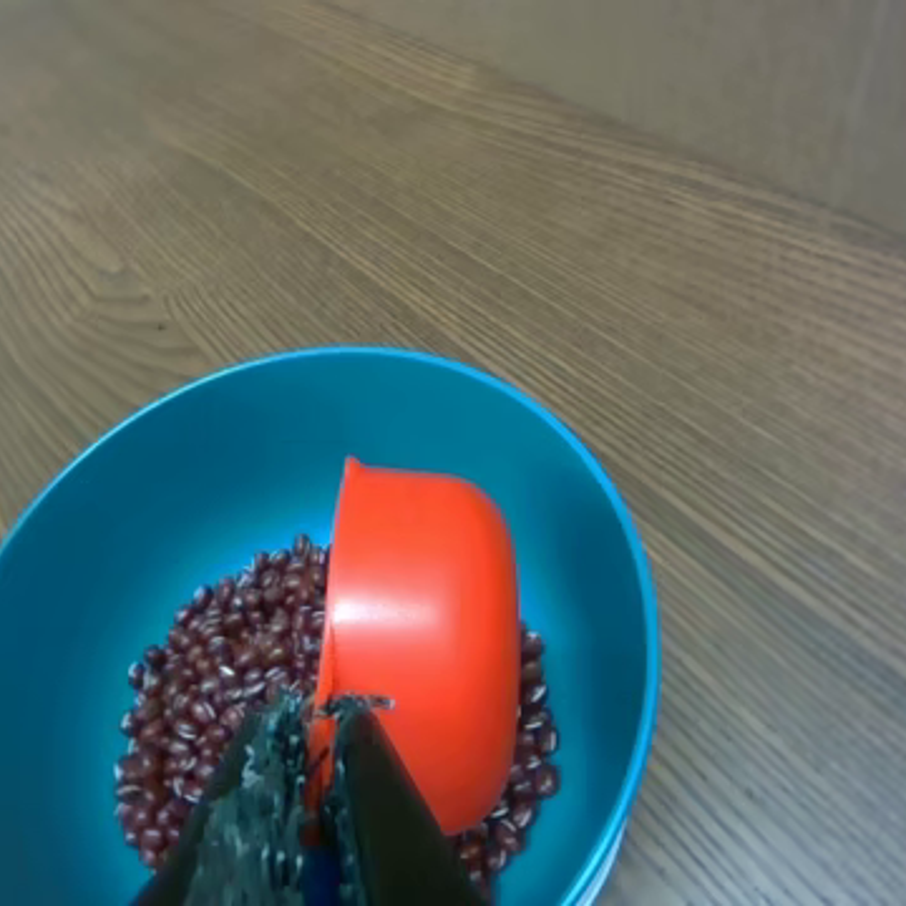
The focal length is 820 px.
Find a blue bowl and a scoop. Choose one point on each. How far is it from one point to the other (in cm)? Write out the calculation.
Blue bowl: pixel (207, 479), depth ≈ 25.1 cm
Scoop: pixel (421, 630), depth ≈ 12.4 cm
Offset in the image plane ≈ 5.5 cm
Depth offset = 25.1 − 12.4 = 12.7 cm
Straight-line distance = √(offset in the image plane² + depth offset²) = √(5.5² + 12.7²) = 13.8 cm
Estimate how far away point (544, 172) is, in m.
0.423
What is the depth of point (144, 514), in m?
0.247
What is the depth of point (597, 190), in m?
0.402
